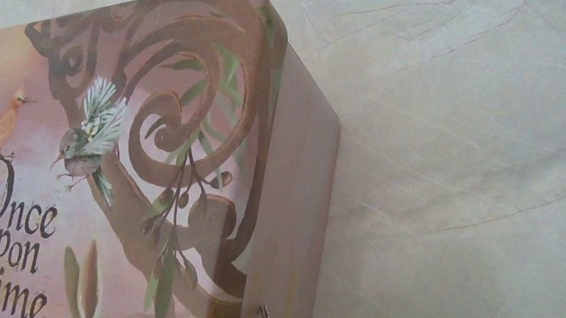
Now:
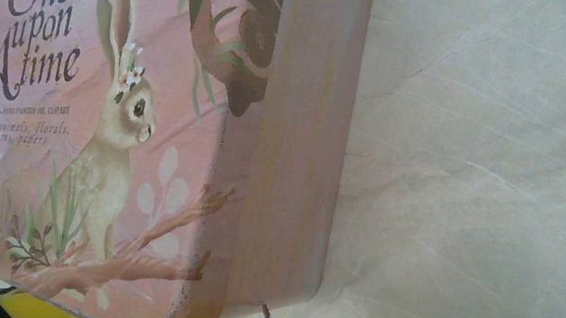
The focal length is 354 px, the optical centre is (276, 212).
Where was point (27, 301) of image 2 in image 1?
out of view
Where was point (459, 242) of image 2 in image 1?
[358, 270]
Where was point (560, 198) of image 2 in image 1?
[428, 231]
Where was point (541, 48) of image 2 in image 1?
[408, 112]
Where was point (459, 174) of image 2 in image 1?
[356, 213]
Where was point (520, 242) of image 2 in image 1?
[403, 267]
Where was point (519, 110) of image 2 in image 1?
[396, 160]
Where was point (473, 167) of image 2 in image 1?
[365, 207]
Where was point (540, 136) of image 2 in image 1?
[412, 182]
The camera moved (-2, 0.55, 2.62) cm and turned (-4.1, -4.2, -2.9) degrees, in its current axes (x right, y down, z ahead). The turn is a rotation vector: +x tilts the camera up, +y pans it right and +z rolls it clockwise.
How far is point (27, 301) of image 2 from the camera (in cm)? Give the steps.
Match in image 1: out of view, so can't triangulate
Depth by eye ≈ 18.1 cm
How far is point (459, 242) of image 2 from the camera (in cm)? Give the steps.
Match in image 1: (358, 270)
Lens distortion: small
With the camera's turn undone = (358, 270) rotated by (4.1, 4.2, 2.9) degrees = (382, 250)
Disparity in x = 382 - 459 = -77 px
Pixels from centre = 382 - 276 = 106 px
Depth = (focal length × move right - pixels from centre × move ahead) / disparity = (354 × (-2) - 106 × 2.62) / (-77) = (-708 - 277.72) / (-77) = -985.72 / (-77) = 12.8 cm
